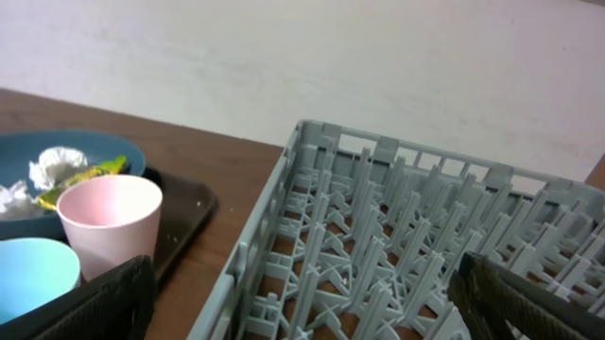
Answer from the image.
The distance from the gripper fingertips to the pink cup is what (inches)? Digits only. 10.3
